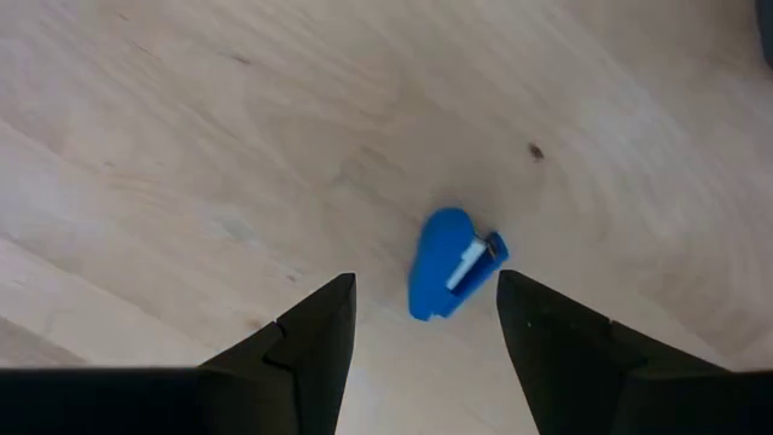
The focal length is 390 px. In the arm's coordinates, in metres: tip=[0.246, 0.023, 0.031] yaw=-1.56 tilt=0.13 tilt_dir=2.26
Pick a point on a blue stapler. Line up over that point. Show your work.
Blue stapler: pixel (460, 257)
Spot straight below the gripper: (427, 240)
Error right in the image ≈ 0.011 m
Error up in the image ≈ -0.002 m
Image right, in the arm's axes = (cos(yaw), sin(yaw)) = (cos(-1.56), sin(-1.56)) = (0.011, -1.000)
Image up, in the arm's axes = (-sin(yaw), cos(yaw)) = (1.000, 0.011)
Move = error right × image right + error up × image up = 0.011 × (0.011, -1.000) + (-0.002) × (1.000, 0.011) = (-0.002, -0.011) m
Target = tip + move = (0.246, 0.023) + (-0.002, -0.011) = (0.244, 0.012) m
Distance to move = √((-0.002)² + (-0.011)²) = 0.011 m
Lined up to begin with (within 0.02 m)? 0.011 < 0.02, so yes
